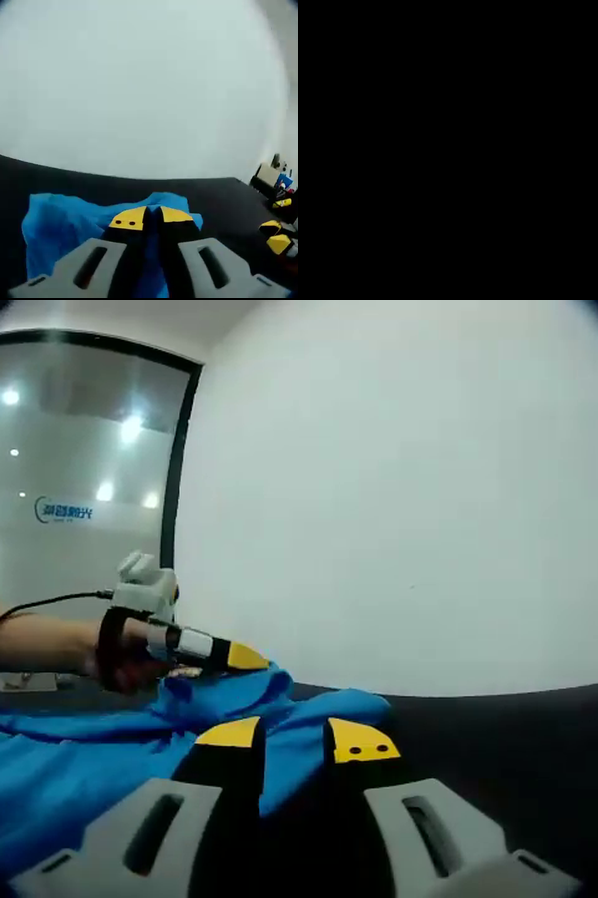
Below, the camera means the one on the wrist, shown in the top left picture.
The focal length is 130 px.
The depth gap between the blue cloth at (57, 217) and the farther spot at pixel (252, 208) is 193 millimeters.
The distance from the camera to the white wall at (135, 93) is 248 millimeters.
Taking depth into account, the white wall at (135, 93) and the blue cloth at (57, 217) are 252 millimeters apart.
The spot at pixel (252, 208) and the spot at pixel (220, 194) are 142 millimeters apart.
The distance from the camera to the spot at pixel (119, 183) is 278 millimeters.
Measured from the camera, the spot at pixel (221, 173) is 523 millimeters away.
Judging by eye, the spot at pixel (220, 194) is 365 millimeters from the camera.
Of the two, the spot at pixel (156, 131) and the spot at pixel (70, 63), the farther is the spot at pixel (156, 131).
